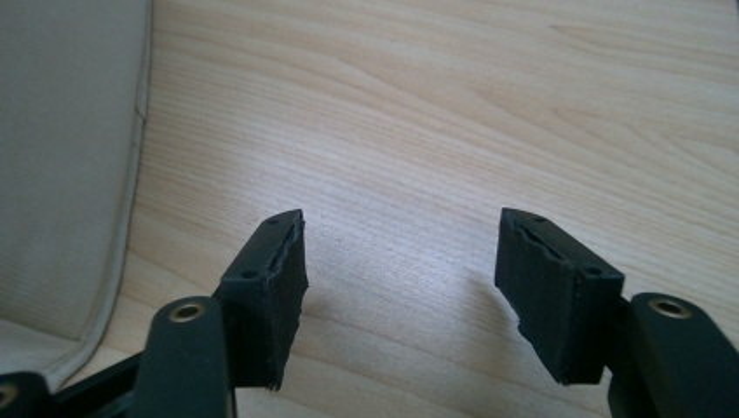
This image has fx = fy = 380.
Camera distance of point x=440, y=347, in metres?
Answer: 0.105
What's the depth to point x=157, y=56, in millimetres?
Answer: 174
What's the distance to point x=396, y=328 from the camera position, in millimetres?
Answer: 108
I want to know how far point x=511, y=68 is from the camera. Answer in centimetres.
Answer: 16.2
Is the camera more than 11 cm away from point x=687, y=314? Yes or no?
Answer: no
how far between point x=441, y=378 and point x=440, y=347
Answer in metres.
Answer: 0.008
